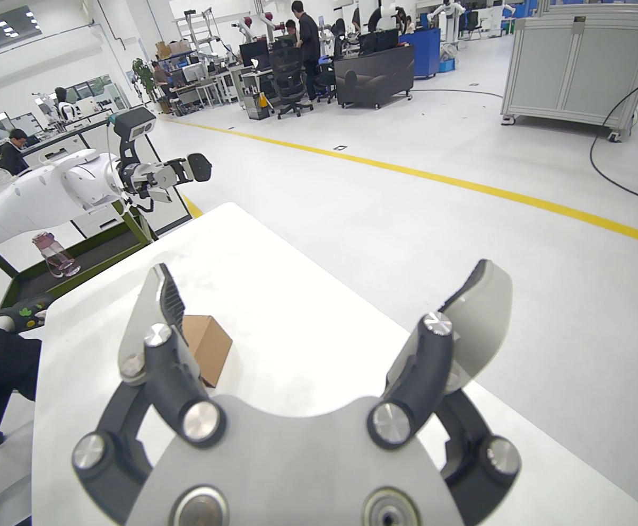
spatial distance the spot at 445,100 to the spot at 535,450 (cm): 387
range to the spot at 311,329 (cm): 44
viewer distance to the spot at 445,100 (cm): 306
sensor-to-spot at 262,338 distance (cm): 44
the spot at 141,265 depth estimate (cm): 65
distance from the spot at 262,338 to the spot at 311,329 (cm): 9
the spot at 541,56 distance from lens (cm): 169
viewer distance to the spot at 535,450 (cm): 27
